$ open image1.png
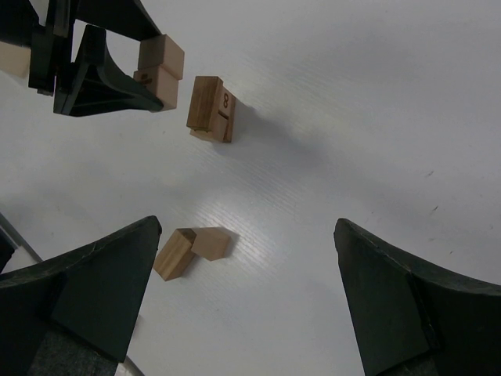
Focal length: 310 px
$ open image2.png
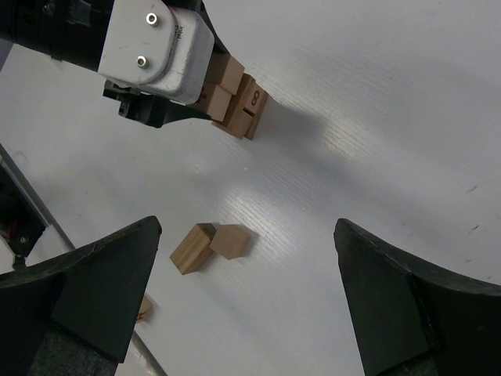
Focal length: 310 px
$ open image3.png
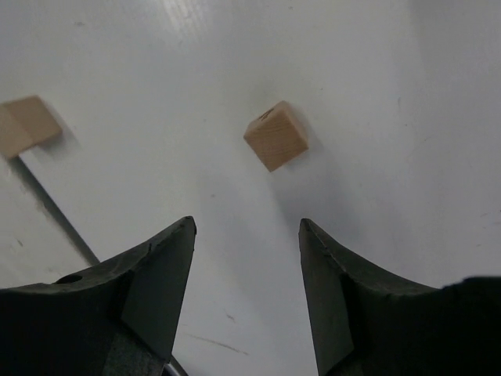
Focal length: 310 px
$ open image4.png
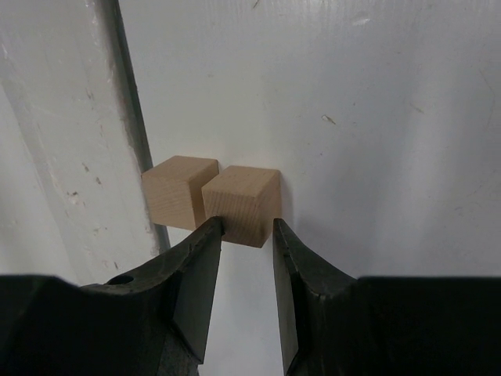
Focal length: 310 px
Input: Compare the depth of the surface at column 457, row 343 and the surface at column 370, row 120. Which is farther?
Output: surface at column 370, row 120
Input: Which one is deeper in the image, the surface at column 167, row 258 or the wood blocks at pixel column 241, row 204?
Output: wood blocks at pixel column 241, row 204
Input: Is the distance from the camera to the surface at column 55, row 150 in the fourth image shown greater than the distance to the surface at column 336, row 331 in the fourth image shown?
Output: yep
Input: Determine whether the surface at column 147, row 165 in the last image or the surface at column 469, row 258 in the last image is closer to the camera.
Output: surface at column 469, row 258 in the last image
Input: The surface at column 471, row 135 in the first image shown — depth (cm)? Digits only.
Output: 30.0
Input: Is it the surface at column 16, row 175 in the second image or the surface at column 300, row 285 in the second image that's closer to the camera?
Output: surface at column 300, row 285 in the second image
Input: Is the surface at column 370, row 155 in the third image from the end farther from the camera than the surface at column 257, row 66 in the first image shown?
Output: nope
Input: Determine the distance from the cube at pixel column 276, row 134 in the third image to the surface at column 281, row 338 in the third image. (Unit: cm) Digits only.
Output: 22.5
